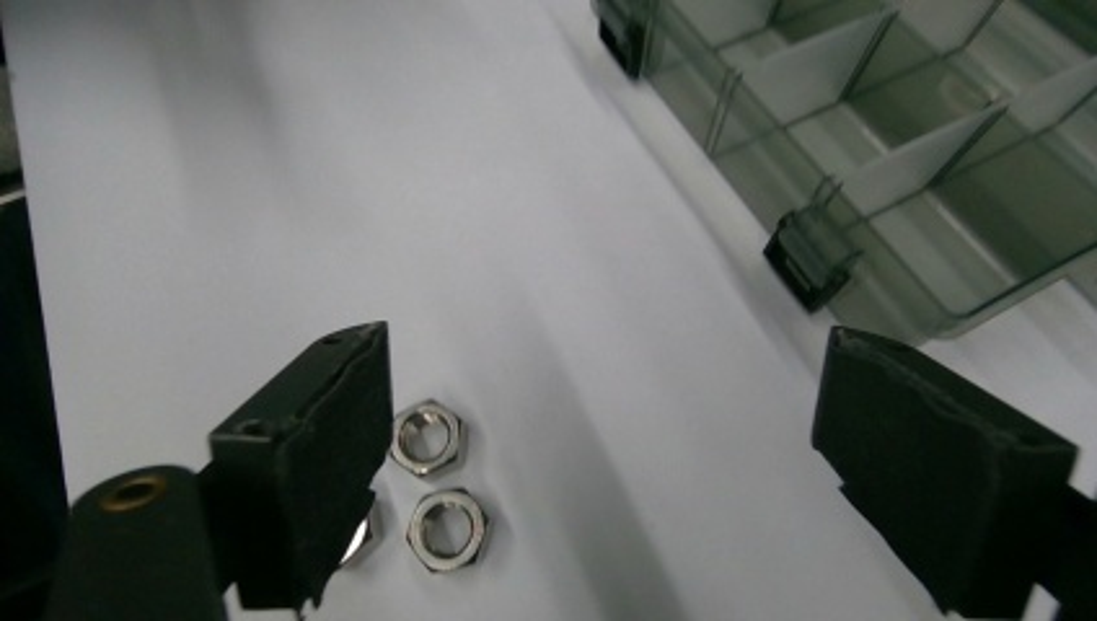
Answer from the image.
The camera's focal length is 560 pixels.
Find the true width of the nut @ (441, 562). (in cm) ~2 centimetres.
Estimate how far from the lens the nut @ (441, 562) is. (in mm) ~154 millimetres.
